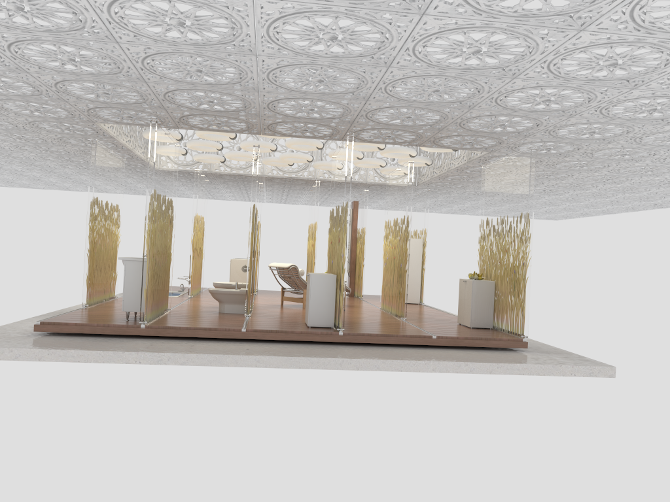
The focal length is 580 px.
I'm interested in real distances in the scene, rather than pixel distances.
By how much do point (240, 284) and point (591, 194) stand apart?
902cm

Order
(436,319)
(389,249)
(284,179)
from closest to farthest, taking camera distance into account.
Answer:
1. (436,319)
2. (389,249)
3. (284,179)

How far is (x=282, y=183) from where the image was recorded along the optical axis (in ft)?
48.9

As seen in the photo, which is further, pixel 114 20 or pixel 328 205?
pixel 328 205

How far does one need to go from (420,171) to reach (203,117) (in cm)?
711

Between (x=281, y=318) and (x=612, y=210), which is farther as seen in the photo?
(x=612, y=210)

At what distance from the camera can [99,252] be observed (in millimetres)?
9387

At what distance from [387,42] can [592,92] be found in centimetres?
245

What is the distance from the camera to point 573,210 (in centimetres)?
1817

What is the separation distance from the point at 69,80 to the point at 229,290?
3890 millimetres

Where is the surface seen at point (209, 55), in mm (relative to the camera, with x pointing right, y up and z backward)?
(-1170, 1821, -5391)

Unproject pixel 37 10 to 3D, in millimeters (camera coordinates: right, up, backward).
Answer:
(-2329, 1889, -4545)

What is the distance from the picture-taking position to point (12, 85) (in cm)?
683

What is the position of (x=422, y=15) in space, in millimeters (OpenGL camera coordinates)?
(648, 1751, -4308)

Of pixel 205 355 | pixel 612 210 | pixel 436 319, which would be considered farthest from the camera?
pixel 612 210

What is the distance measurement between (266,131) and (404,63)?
3.67m

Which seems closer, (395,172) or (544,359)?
(544,359)

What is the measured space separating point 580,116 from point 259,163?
4.78m

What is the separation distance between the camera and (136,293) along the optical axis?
7.59 m

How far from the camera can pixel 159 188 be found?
7671mm

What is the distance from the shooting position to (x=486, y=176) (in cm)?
942

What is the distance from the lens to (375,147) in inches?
425

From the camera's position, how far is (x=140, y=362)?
631cm
